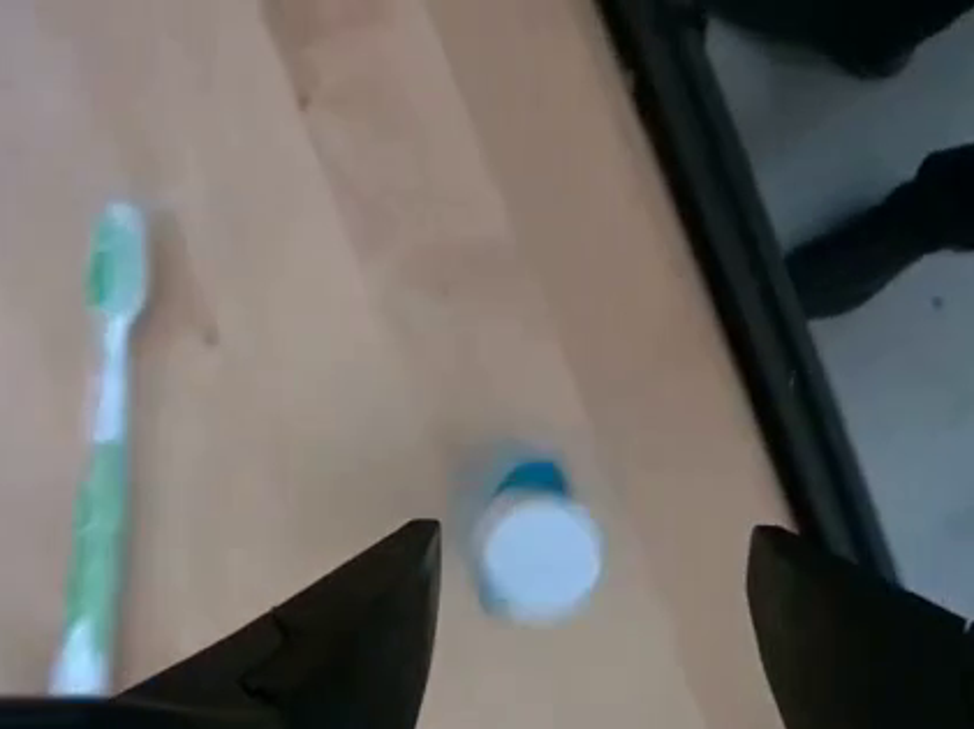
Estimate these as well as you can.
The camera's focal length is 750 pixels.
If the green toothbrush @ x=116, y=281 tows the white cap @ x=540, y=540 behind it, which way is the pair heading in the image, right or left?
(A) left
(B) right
(A) left
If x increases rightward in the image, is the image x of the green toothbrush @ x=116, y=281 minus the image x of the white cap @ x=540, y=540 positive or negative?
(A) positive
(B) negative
(B) negative
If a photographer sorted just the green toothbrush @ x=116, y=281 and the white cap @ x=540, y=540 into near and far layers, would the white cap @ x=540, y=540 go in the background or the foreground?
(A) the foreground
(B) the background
(A) the foreground
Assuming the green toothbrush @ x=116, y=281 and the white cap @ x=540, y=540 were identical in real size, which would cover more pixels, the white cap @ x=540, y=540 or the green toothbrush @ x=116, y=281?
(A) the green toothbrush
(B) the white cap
(B) the white cap
